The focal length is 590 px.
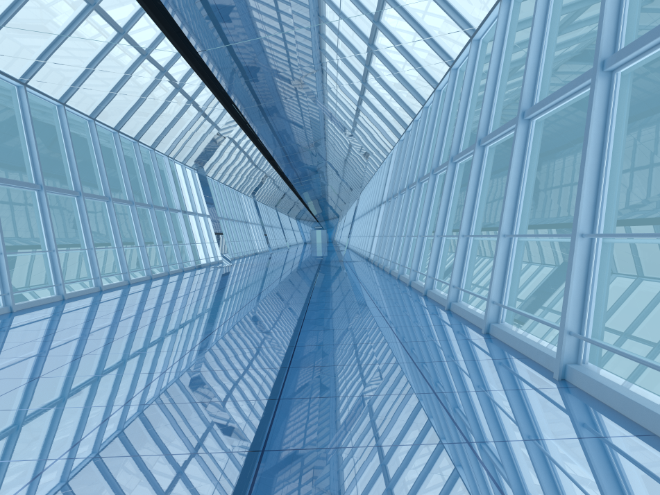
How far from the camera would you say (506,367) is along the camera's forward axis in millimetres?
4969

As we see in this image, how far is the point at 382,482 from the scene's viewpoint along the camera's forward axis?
9.49 ft

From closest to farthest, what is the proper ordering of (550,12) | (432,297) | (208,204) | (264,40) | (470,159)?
(264,40) < (432,297) < (470,159) < (208,204) < (550,12)

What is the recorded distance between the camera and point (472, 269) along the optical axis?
20423 millimetres

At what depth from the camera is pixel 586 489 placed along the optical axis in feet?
9.01

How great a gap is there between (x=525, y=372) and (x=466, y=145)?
19.3m

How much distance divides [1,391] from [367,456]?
3059mm

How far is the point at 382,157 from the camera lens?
81.8ft

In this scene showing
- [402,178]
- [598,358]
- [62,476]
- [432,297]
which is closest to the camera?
[62,476]

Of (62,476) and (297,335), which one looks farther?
(297,335)

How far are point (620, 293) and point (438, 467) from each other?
100 feet

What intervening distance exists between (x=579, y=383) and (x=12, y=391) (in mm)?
3985

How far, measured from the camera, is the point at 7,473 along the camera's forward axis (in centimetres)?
318

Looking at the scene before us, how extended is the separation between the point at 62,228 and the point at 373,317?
27.9 metres

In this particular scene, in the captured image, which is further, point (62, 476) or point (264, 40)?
point (264, 40)

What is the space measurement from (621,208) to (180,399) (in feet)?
102

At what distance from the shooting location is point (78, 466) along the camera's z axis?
3.23 m

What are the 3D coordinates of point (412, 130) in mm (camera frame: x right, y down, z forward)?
(2621, -3569, 18445)

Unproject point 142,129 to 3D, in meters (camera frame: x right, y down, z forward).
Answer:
(-5.48, -3.32, 16.94)

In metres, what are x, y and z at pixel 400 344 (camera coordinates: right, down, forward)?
(0.66, 0.86, 6.11)

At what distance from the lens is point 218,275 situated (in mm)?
18876

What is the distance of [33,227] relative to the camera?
106 feet

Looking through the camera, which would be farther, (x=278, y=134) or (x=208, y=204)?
(x=208, y=204)
